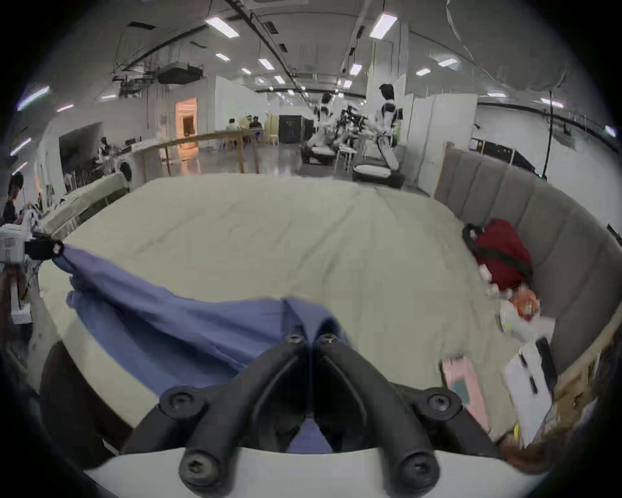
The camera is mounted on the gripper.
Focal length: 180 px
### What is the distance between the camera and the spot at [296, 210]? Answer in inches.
23.7 inches

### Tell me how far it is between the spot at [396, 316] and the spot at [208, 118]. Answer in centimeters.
782.1 centimeters

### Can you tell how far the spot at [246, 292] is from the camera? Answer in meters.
0.309 meters

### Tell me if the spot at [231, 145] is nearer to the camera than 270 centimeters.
no

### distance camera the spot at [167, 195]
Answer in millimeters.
717 millimeters

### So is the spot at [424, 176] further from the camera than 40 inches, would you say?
yes

